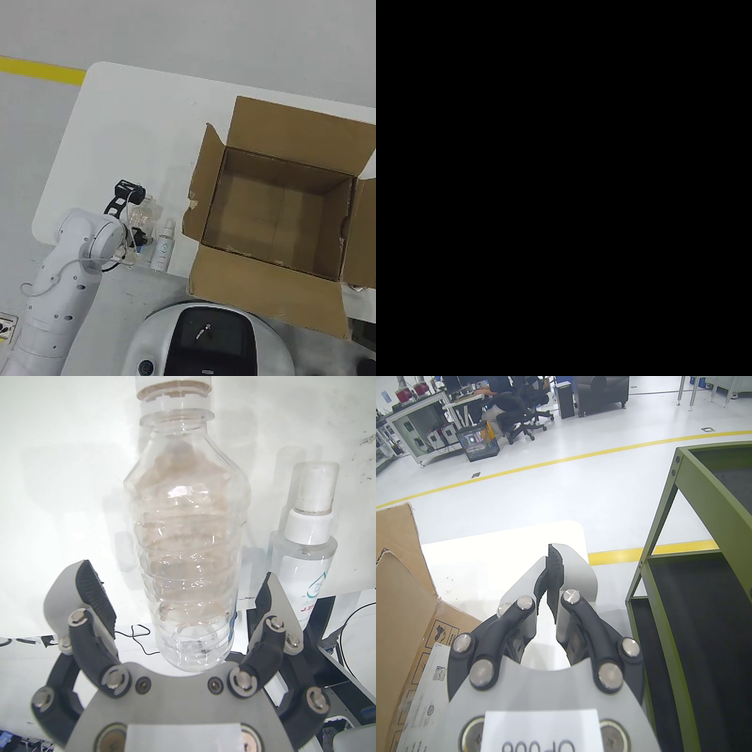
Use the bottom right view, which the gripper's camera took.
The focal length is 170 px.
how far away is the green cart near x=684, y=518 from the camera in this shot
1.19 meters
how far away is the spot at pixel x=710, y=394 from the camera in this shot
2.55 meters
how far away is the spot at pixel x=483, y=403 from the camera in this shot
2.25 meters
how far away is the spot at pixel x=605, y=690 from the camera in this shot
0.06 meters
